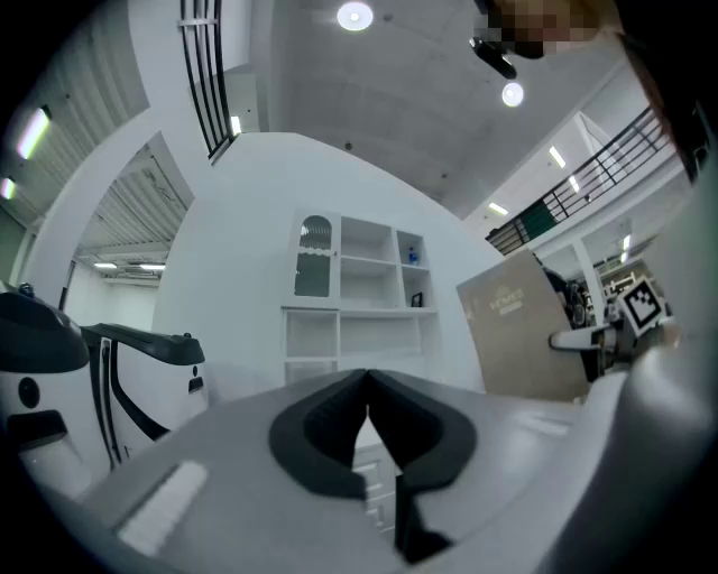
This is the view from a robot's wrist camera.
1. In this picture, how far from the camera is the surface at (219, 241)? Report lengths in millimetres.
Looks like 1163 millimetres.
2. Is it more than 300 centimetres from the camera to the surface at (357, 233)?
no
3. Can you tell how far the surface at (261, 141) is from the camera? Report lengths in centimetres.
About 167.1 centimetres from the camera.
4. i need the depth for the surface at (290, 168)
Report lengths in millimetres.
It's roughly 1619 millimetres from the lens.
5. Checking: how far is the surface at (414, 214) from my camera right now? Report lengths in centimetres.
It's about 193.6 centimetres away.
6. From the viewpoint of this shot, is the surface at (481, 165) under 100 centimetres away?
no
